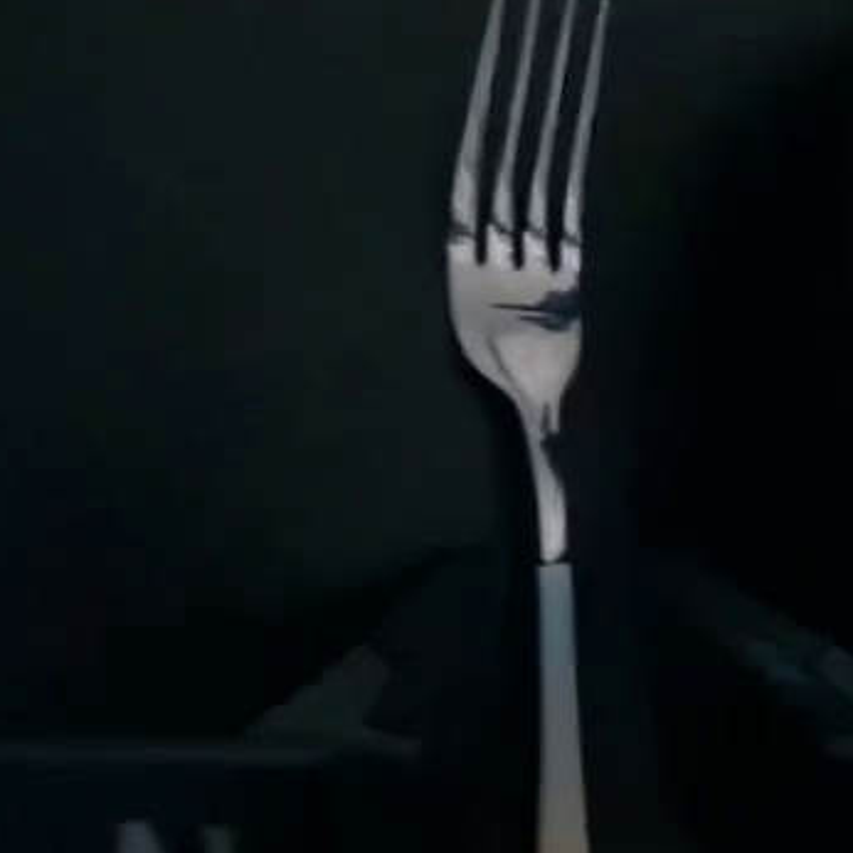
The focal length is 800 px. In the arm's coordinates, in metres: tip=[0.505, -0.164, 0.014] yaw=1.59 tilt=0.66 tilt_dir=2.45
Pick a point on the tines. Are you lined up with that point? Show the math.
Tines: at (548, 119)
Going straight down, the gripper lands at: (566, 584)
Gap right in the image ≈ -0.001 m
Gap up in the image ≈ 0.072 m
Image right, in the arm's axes = (cos(yaw), sin(yaw)) = (cos(1.59), sin(1.59)) = (-0.019, 1.000)
Image up, in the arm's axes = (-sin(yaw), cos(yaw)) = (-1.000, -0.019)
Move = gap right × image right + gap up × image up = -0.001 × (-0.019, 1.000) + 0.072 × (-1.000, -0.019) = (-0.072, -0.002) m
Goal = tip + move = (0.505, -0.164) + (-0.072, -0.002) = (0.433, -0.166) m
Length of the move = √((-0.072)² + (-0.002)²) = 0.072 m
Lined up (within 0.02 m)? 0.072 ≥ 0.02, so no
